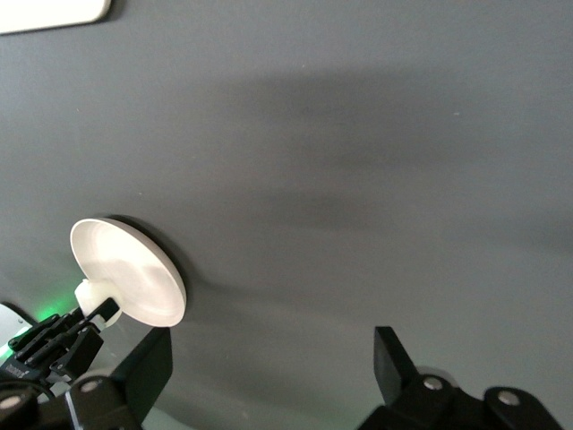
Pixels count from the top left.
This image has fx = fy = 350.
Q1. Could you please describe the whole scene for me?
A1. A white, rounded, dish-like object is near a black mechanical device on a plain grey surface, with a green glow on the left. Parts of other white objects show at the left edge and the top left corner, and dark gripper parts are visible along the bottom.

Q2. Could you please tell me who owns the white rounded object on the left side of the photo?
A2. I'm sorry, but I can't tell who owns it from the photo.

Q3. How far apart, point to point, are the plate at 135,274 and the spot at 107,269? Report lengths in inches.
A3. approximately 2.4 inches

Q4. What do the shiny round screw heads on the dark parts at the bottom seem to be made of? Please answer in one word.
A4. Metal

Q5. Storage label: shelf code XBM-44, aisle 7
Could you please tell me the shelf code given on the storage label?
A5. The shelf code on the label is XBM-44.

